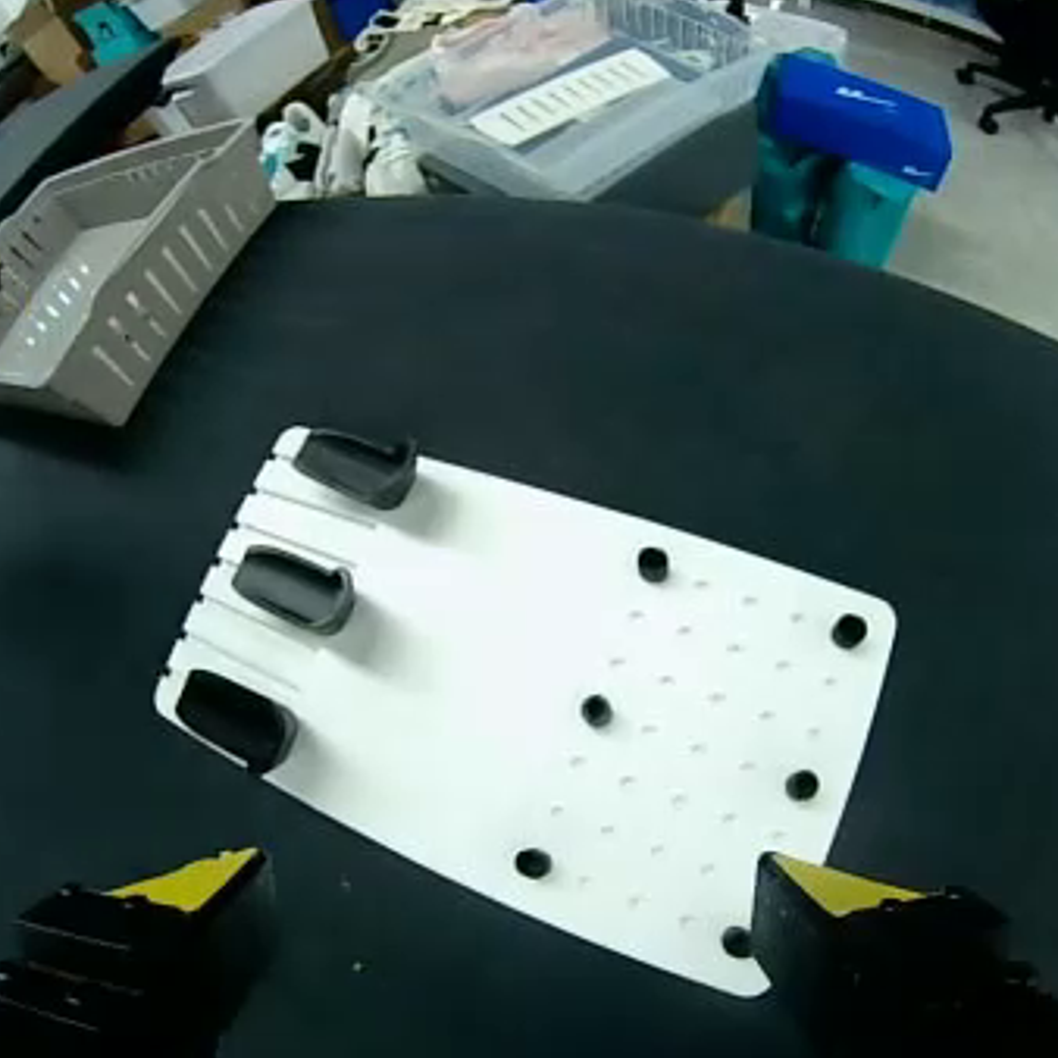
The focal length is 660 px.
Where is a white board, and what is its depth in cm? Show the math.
Pixel: (505, 602)
Endpoints: (456, 881), (582, 504)
Apparent span = √((582 - 456)² + (881 - 504)²) = 397 px
Physical span ≈ 15.9 cm
Distance = focal length · physical span / apparent span = 660 · 15.9 / 397 = 26.4 cm
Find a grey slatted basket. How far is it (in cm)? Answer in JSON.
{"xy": [101, 226], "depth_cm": 48.8}
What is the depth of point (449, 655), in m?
0.263
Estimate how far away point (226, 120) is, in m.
1.140
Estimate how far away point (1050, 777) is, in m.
0.200
